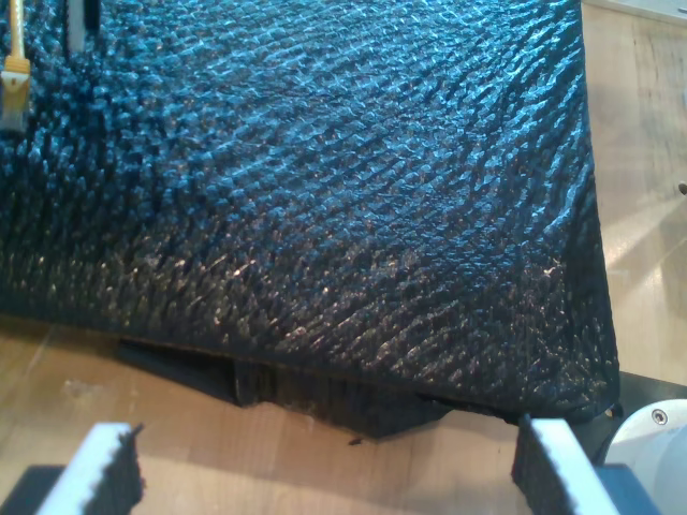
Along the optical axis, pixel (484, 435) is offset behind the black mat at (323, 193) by 5.6 cm.
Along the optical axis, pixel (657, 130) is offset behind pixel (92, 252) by 20.4 cm.
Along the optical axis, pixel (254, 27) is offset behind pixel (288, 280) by 8.6 cm.
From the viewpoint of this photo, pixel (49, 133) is 30.3 cm away.
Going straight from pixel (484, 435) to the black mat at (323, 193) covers 15.9 cm.
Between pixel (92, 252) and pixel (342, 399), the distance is 12.8 cm.
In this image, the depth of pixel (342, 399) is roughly 30.6 cm.
